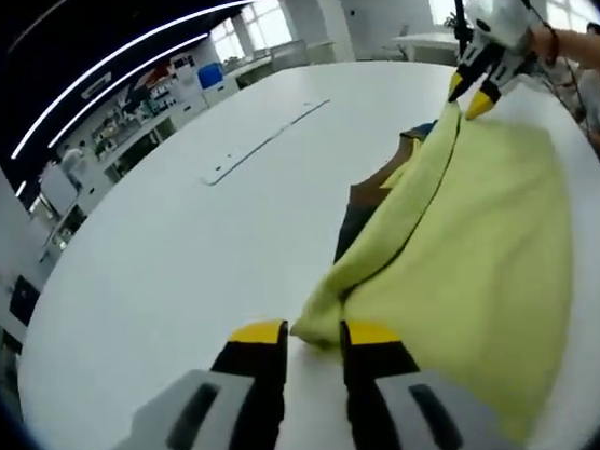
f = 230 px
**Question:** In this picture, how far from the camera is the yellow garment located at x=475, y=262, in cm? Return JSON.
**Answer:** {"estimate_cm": 12.5}

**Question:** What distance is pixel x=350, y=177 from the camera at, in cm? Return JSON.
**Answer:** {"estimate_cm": 23.2}

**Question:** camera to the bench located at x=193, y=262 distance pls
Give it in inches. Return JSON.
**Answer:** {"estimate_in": 8.7}

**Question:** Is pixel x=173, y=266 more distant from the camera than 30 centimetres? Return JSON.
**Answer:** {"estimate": false}

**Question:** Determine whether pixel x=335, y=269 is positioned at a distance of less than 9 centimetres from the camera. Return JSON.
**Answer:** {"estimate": false}

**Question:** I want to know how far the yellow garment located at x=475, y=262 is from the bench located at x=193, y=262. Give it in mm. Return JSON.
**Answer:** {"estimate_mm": 255}

